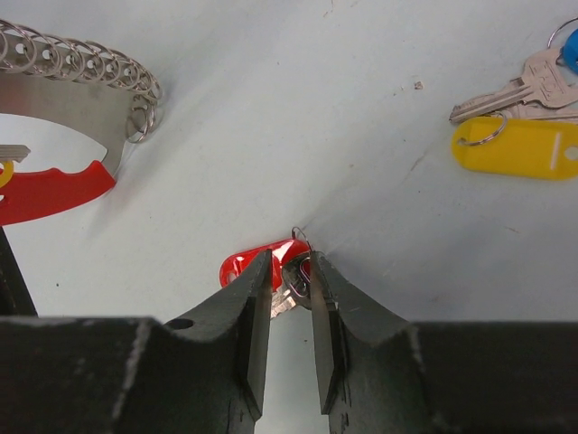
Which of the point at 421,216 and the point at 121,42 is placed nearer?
the point at 421,216

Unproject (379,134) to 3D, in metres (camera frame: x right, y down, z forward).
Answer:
(0.040, -0.039, 0.163)

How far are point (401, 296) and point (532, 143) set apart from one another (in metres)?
0.078

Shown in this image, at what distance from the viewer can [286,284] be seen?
161 millimetres

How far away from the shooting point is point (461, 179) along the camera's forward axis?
0.147 m

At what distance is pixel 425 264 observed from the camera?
14.6cm

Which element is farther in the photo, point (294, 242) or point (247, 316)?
point (294, 242)

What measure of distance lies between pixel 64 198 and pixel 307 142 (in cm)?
12.9

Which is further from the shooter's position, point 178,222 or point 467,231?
point 178,222

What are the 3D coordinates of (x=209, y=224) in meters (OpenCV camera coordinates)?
(-0.045, 0.003, 0.187)

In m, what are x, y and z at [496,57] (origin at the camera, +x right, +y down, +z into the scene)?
(0.087, -0.070, 0.150)

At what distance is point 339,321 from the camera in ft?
0.255

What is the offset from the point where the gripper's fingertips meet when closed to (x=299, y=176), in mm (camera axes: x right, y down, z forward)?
(4, -38, 24)

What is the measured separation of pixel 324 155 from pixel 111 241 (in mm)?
137

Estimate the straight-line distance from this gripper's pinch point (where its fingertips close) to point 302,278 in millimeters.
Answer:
15

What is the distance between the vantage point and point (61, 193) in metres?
0.180

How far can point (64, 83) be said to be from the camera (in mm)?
152

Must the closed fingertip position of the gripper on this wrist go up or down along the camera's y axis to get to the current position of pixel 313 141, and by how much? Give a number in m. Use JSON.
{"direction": "up", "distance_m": 0.055}

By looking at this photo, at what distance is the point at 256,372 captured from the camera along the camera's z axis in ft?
0.293

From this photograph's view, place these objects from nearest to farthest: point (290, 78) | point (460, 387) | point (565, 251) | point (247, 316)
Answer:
1. point (460, 387)
2. point (247, 316)
3. point (565, 251)
4. point (290, 78)

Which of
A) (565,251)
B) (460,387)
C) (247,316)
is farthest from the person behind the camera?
(565,251)

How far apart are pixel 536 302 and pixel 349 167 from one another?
0.091 meters

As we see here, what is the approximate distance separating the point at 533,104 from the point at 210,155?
0.500 ft

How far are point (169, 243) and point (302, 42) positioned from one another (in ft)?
0.429

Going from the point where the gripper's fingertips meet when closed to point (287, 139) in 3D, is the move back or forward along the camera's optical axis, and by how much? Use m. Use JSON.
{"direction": "forward", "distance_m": 0.030}

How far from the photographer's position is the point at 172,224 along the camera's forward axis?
0.196 metres

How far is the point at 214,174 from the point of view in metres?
0.192
